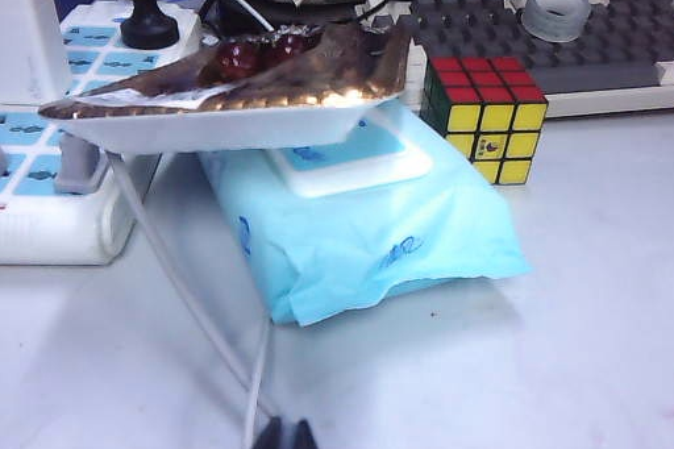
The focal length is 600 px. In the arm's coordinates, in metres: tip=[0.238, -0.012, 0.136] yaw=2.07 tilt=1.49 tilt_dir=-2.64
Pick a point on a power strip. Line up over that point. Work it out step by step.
Power strip: pixel (15, 221)
Where the gripper would land: below the picture
Error right in the picture: about -0.141 m
Error up in the picture: about 0.155 m
Picture right, in the arm's axes = (cos(yaw), sin(yaw)) = (cos(2.07), sin(2.07)) = (-0.479, 0.878)
Picture up, in the arm's axes = (-sin(yaw), cos(yaw)) = (-0.878, -0.479)
Move = error right * picture right + error up * picture up = -0.141 * (-0.479, 0.878) + 0.155 * (-0.878, -0.479) = (-0.069, -0.198) m
Target = tip + move = (0.238, -0.012) + (-0.069, -0.198) = (0.169, -0.210) m
Distance to move = sqrt((-0.069)^2 + (-0.198)^2) = 0.210 m
Already lined up (within 0.02 m)? 0.210 >= 0.02, so no
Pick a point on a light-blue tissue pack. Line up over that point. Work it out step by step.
Light-blue tissue pack: pixel (325, 256)
Where the gripper would land: below the picture
Error right in the picture: about 0.000 m
Error up in the picture: about 0.130 m
Picture right, in the arm's axes = (cos(yaw), sin(yaw)) = (cos(2.07), sin(2.07)) = (-0.479, 0.878)
Picture up, in the arm's axes = (-sin(yaw), cos(yaw)) = (-0.878, -0.479)
Move = error right * picture right + error up * picture up = 0.000 * (-0.479, 0.878) + 0.130 * (-0.878, -0.479) = (-0.114, -0.062) m
Target = tip + move = (0.238, -0.012) + (-0.114, -0.062) = (0.124, -0.074) m
Distance to move = sqrt((-0.114)^2 + (-0.062)^2) = 0.130 m
Already lined up (within 0.02 m)? 0.130 >= 0.02, so no
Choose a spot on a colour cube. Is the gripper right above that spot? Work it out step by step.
Colour cube: pixel (483, 103)
Where the gripper would land: below the picture
Error right in the picture: about 0.080 m
Error up in the picture: about 0.231 m
Picture right, in the arm's axes = (cos(yaw), sin(yaw)) = (cos(2.07), sin(2.07)) = (-0.479, 0.878)
Picture up, in the arm's axes = (-sin(yaw), cos(yaw)) = (-0.878, -0.479)
Move = error right * picture right + error up * picture up = 0.080 * (-0.479, 0.878) + 0.231 * (-0.878, -0.479) = (-0.241, -0.040) m
Target = tip + move = (0.238, -0.012) + (-0.241, -0.040) = (-0.003, -0.052) m
Distance to move = sqrt((-0.241)^2 + (-0.040)^2) = 0.244 m
Lined up (within 0.02 m)? 0.244 >= 0.02, so no
